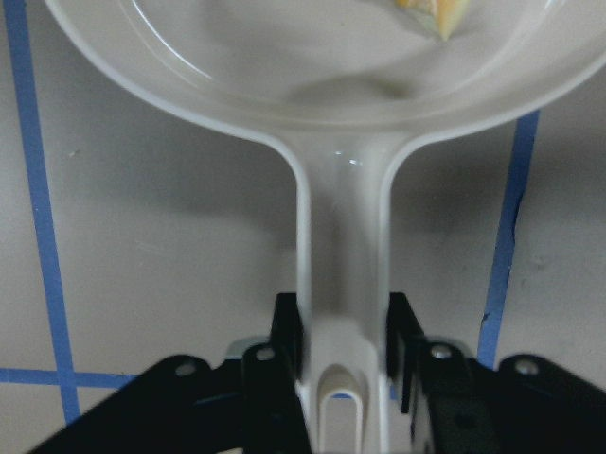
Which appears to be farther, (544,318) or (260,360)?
(544,318)

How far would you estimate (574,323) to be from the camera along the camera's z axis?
22.9 cm

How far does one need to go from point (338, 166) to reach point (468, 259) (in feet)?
0.341

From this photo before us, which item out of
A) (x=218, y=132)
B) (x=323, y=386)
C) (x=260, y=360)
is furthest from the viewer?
(x=218, y=132)

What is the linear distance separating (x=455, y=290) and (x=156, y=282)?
0.505 feet

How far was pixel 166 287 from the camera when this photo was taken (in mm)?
226

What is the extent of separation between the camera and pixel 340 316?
158 mm

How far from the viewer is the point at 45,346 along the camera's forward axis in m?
0.233

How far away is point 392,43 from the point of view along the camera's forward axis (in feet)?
0.599

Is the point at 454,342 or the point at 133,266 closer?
the point at 454,342

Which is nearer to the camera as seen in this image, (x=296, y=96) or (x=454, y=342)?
(x=454, y=342)

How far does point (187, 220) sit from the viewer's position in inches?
8.62

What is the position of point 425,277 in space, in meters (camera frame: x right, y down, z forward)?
(0.061, 0.026, 0.224)

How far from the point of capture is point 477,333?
231 millimetres

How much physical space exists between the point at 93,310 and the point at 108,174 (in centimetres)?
7.3

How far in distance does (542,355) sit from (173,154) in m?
0.217

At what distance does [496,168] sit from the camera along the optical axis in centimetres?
21.3

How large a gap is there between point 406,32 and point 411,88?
0.022m

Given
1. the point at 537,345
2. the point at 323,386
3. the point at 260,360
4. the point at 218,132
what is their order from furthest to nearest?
the point at 537,345
the point at 218,132
the point at 323,386
the point at 260,360

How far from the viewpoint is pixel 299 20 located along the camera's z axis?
0.595 ft

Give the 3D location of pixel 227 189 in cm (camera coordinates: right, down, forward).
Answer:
(-3.9, -1.8, 21.5)

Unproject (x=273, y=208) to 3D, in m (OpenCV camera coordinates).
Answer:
(-0.017, -0.009, 0.217)

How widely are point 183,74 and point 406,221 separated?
0.124 meters
